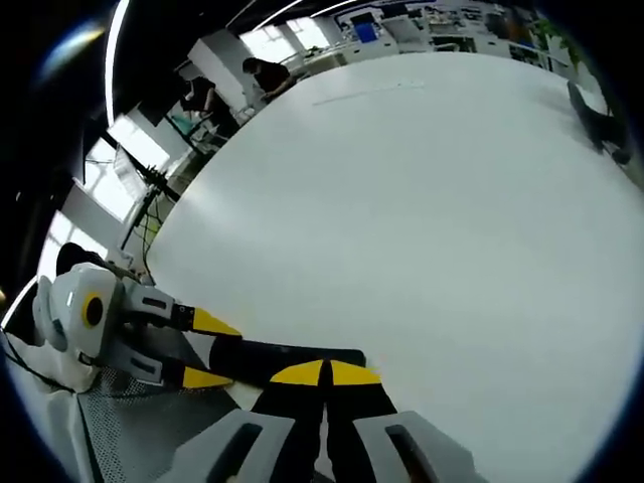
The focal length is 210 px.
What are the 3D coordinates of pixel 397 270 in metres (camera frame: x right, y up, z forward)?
(0.054, -0.008, 0.149)

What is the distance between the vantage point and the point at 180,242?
0.390 metres

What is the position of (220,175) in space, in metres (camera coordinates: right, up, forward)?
(-0.267, 0.216, 0.474)

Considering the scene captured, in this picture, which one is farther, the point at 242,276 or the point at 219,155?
the point at 219,155

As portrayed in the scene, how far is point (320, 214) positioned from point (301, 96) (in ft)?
2.184

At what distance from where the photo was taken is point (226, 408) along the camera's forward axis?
5.81 inches

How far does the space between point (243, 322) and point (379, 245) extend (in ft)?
0.483

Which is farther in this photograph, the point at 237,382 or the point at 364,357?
the point at 237,382

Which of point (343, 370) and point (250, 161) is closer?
point (343, 370)

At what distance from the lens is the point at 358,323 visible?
144 mm

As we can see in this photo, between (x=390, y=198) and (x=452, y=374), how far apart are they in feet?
0.506

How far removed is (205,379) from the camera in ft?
0.439

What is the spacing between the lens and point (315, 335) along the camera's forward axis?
153 mm

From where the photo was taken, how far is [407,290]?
139 millimetres

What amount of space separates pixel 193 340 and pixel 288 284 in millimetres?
149

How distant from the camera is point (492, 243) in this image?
0.398ft

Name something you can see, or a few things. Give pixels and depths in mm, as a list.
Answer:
- remote (287,357): 142 mm
- worktop (423,221): 158 mm

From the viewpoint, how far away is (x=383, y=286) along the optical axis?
0.148 m
